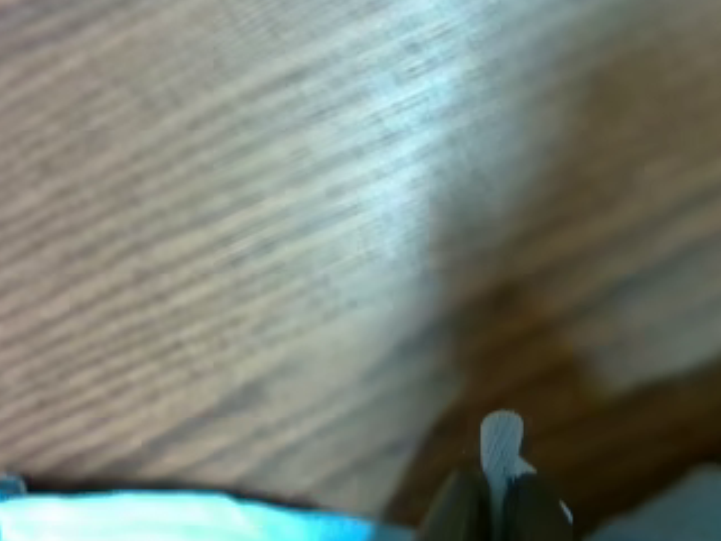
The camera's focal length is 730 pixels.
Distance from camera to the spot at pixel [594, 225]: does it exceed 24 cm? -> No.
Camera distance of the spot at pixel [254, 364]? Tell me briefly. -> Roughly 16.4 cm from the viewpoint.
Estimate the distance from the camera to the spot at pixel [21, 472]. Tell me briefly. -> Its depth is about 18.9 cm.
The spot at pixel [201, 52] is how far from the camera? Tell me briefly. -> Its depth is about 14.8 cm.
Estimate the camera's range to the spot at pixel [156, 297]. Tell me briefly. -> It's about 16.6 cm away.
In terms of depth, which comes first from the camera: the spot at pixel [77, 360] or the spot at pixel [560, 324]? Tell me briefly. -> The spot at pixel [560, 324] sits closer.
